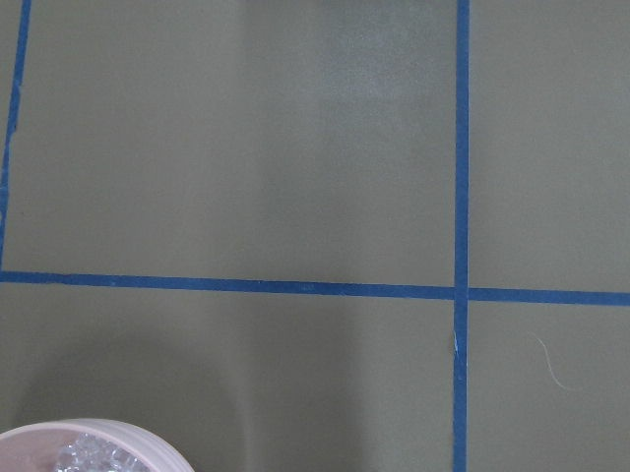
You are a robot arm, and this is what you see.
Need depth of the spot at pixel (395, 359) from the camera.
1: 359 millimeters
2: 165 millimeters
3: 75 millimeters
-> 1
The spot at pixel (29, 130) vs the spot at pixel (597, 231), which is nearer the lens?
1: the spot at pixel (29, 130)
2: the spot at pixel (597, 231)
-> 2
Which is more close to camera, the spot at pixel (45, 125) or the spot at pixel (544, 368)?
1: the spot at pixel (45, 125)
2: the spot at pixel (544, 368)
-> 2
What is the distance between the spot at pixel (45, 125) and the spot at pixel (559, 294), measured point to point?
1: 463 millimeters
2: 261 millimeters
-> 1
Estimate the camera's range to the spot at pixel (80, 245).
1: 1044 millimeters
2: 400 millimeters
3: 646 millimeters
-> 2
